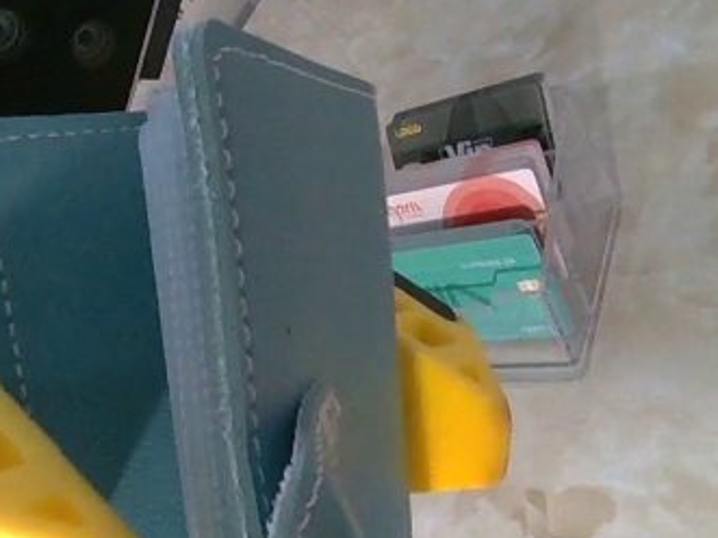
Does point (519,276) lie beyond 0.2 m of the camera?
Answer:
yes
What's the 3D distance point (519,276) to the silver box @ (20,9) in m? Just the number.
Answer:
0.271
Of point (706,18) and point (345,319), which one is farther from the camera?
Answer:
point (706,18)
Tell me if the silver box @ (20,9) is farther away than point (68,508).
Answer:
yes
Checking: how far is point (638,152) from my camera right now in m? Just the number.
Answer:
0.439
How far off is point (714,150) from whoever took this picture in m? Just the number.
Answer:
0.413
